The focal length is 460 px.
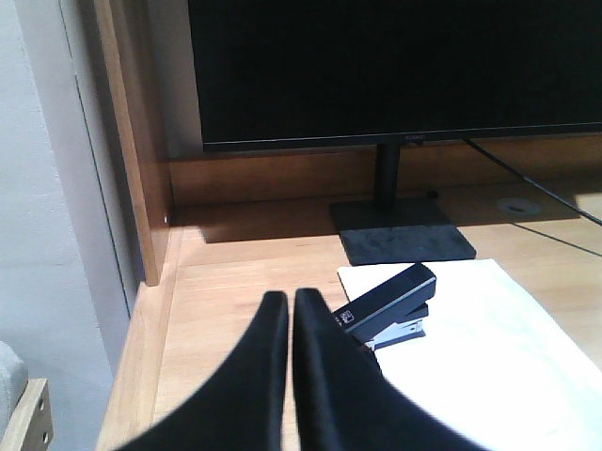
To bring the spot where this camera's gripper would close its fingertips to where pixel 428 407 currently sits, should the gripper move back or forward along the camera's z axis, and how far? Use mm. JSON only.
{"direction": "forward", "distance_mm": 289}

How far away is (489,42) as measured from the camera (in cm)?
54.8

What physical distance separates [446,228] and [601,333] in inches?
9.09

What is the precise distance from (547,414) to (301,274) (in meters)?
0.304

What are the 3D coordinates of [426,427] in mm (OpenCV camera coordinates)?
(18, 29, 63)

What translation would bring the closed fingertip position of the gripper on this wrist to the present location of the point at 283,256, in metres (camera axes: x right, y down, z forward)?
(-0.011, 0.035, 0.524)

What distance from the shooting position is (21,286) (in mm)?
561

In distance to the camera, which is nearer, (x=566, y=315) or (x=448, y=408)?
(x=448, y=408)

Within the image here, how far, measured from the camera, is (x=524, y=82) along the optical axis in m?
0.571

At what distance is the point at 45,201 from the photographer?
0.512 metres

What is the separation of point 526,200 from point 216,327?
0.548 meters

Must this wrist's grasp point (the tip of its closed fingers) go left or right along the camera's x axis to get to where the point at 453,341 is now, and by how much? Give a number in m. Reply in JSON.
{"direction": "right", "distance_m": 0.167}

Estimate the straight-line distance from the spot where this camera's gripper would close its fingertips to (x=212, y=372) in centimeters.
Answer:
37.5

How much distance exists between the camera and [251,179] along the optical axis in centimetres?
77.2

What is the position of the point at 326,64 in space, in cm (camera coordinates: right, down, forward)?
(4.2, -17.0, 54.1)

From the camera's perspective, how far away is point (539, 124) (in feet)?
1.949

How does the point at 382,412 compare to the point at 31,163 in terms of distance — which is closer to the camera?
the point at 382,412

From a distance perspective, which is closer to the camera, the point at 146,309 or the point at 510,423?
the point at 510,423

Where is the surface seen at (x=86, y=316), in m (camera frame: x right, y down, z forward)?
(-0.261, 0.136, 0.595)

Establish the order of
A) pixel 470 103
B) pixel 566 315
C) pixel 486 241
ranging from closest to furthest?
pixel 566 315
pixel 470 103
pixel 486 241

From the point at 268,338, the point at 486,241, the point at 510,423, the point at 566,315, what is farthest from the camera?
the point at 486,241

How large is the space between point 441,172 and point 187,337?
0.522 m

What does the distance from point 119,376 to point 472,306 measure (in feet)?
1.261

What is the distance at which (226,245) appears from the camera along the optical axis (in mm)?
670

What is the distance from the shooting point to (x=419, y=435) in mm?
60

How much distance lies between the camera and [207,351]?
0.486 m

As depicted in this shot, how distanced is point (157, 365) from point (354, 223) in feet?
1.172
